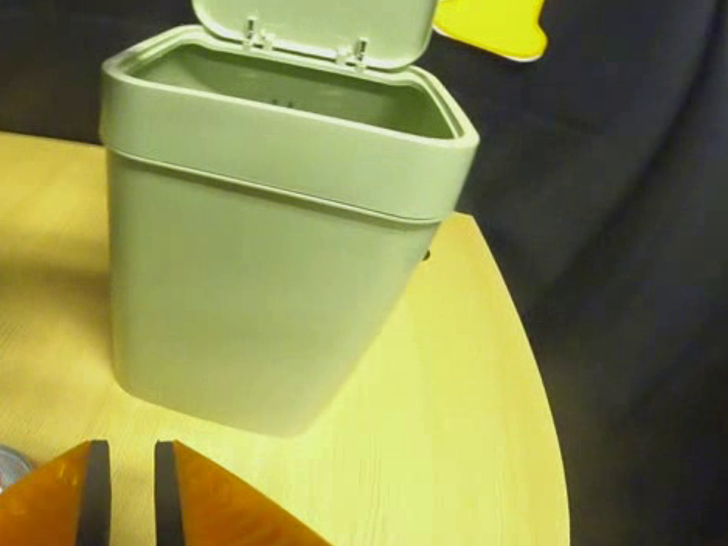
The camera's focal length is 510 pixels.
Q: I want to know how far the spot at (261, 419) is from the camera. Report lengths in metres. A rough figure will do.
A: 0.35 m
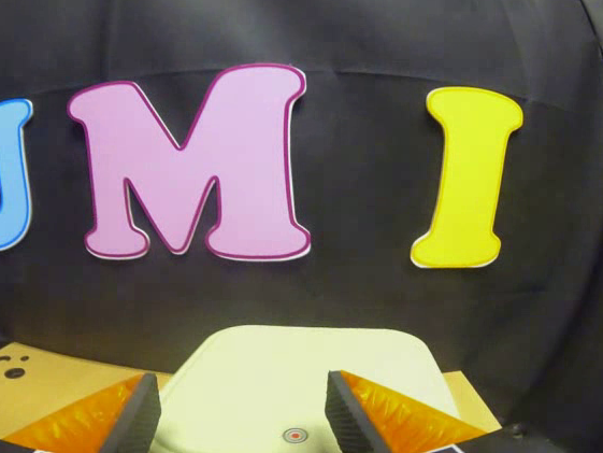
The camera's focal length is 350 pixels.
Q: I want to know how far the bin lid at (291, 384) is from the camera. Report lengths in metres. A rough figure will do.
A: 0.22 m
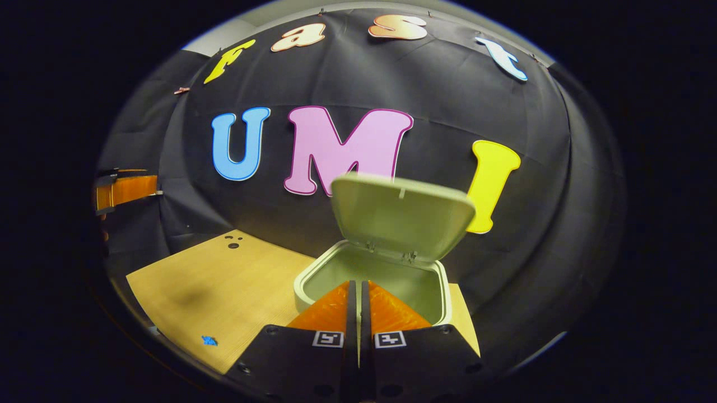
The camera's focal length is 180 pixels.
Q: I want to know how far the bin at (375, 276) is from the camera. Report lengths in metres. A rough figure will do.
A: 0.33 m
